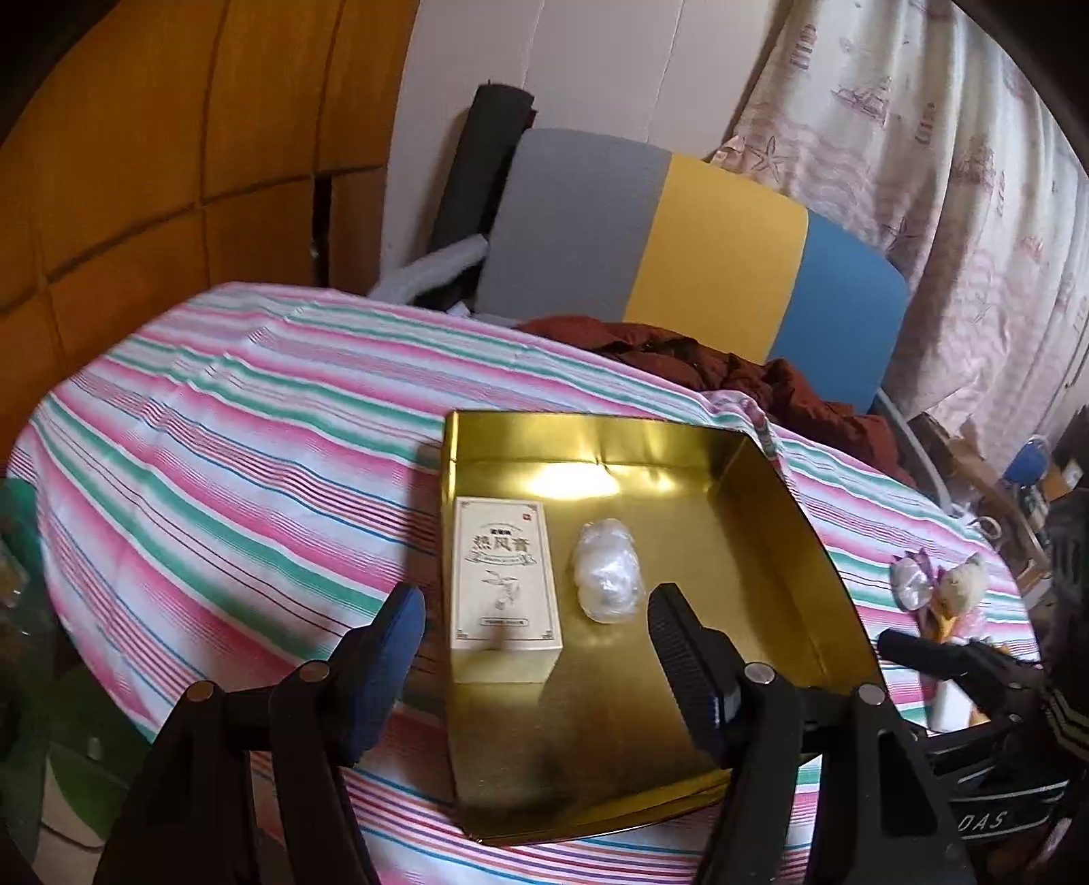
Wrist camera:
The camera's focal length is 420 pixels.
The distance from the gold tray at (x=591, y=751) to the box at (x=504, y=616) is nine centimetres.
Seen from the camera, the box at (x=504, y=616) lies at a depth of eighteen centimetres.
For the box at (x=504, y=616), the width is five centimetres.
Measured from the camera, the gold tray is nineteen centimetres away.
